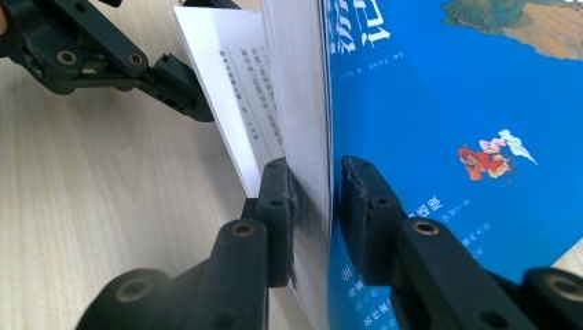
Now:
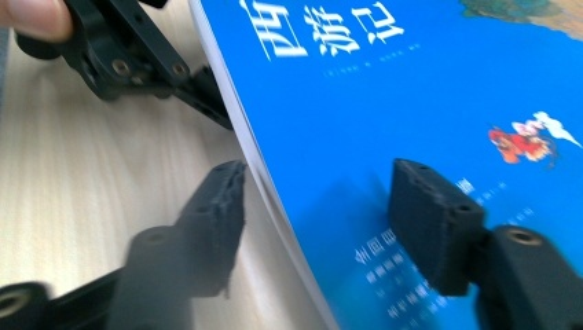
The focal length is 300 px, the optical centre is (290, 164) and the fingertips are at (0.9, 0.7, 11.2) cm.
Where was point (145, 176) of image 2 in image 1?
[140, 190]
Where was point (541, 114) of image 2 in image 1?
[504, 132]
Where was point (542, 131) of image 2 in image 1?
[504, 148]
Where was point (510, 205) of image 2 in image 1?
[470, 221]
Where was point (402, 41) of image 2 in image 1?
[388, 47]
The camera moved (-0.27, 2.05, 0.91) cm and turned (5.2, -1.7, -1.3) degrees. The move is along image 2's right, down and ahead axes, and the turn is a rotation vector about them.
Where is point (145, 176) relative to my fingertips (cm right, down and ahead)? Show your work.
Same point in image 1: (140, 190)
Lens distortion: small
With the camera's turn undone = (140, 190) rotated by (-5.2, 1.7, 1.3) degrees = (148, 214)
Shift in y = 214 - 176 = 38 px
Pixels from centre = 214 - 164 = 50 px
Depth = (focal length * move down - pixels from centre * move ahead) / shift = (300 * 2.05 - 50 * 0.91) / 38 = (615 - 45.5) / 38 = 569.5 / 38 = 15.0 cm
Right of the camera = (x - centre x) * depth / focal length = (145 - 290) * 15.0 / 300 = -7.2 cm
Down from the camera = (y - centre y) * depth / focal length = (176 - 164) * 15.0 / 300 = 0.6 cm
Offset = (right, down, depth) - fingertips = (-7.2, 0.6, 15.0) - (0.9, 0.7, 11.2) = (-8.1, -0.1, 3.8) cm
Between the fingers? no
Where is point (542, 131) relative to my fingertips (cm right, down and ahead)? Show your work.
Same point in image 1: (504, 148)
Lens distortion: small
With the camera's turn undone = (504, 148) rotated by (-5.2, 1.7, 1.3) degrees = (518, 180)
Shift in y = 180 - 131 = 49 px
Pixels from centre = 180 - 164 = 16 px
Depth = (focal length * move down - pixels from centre * move ahead) / shift = (300 * 2.05 - 16 * 0.91) / 49 = (615 - 14.56) / 49 = 600.44 / 49 = 12.3 cm
Right of the camera: about 10.5 cm
Down from the camera: about -1.4 cm
Offset = (right, down, depth) - fingertips = (10.5, -1.4, 12.3) - (0.9, 0.7, 11.2) = (9.6, -2.1, 1.1) cm
Between the fingers? no
